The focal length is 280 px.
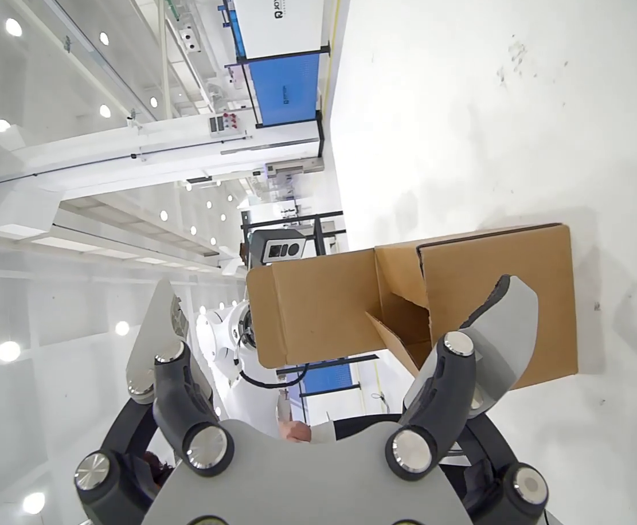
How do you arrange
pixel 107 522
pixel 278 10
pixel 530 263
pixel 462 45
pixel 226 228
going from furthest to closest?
pixel 226 228 > pixel 278 10 > pixel 462 45 > pixel 530 263 > pixel 107 522

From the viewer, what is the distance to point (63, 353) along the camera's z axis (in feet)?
11.002

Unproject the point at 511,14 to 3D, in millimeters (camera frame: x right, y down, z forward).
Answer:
(110, -141, 138)

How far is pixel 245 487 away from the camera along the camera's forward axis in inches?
2.03

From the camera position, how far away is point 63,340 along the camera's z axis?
133.91 inches

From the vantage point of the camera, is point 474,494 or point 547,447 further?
point 547,447

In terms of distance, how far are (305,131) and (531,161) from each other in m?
4.025

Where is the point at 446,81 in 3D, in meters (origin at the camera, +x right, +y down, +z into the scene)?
(0.103, -0.148, 0.212)

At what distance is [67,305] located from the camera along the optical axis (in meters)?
3.509

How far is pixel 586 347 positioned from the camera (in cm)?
13.1

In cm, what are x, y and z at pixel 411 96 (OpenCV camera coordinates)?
(9.6, -17.4, 27.6)

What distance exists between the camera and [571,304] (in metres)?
0.134

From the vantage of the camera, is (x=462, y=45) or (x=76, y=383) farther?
(x=76, y=383)

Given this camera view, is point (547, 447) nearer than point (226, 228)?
Yes

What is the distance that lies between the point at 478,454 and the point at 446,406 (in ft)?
0.090

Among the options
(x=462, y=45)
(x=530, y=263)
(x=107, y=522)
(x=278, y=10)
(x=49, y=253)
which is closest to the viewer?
(x=107, y=522)

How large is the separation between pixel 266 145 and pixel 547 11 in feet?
13.020

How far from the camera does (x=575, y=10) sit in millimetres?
103

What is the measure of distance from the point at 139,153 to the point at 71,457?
385.5 cm

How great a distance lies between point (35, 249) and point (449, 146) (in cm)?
468.6

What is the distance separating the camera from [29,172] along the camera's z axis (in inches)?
119.75

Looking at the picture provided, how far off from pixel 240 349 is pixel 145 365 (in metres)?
0.291

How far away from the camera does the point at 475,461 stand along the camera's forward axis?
0.077 m
